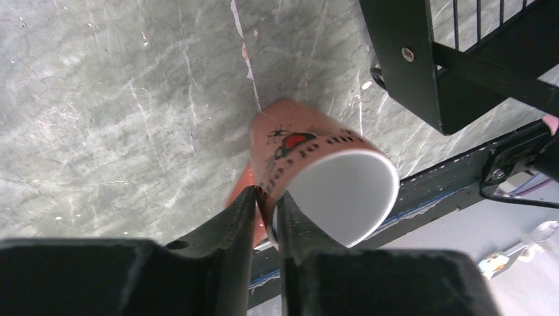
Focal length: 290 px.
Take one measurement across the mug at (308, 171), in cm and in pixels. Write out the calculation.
Actual size ≈ 7.3 cm
Edge pixels: (252, 167), (398, 179)
Size in pixels = √((398 - 252)² + (179 - 167)²) = 146 px
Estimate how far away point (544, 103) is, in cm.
9.7
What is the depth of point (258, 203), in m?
0.133
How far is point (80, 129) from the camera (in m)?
0.158
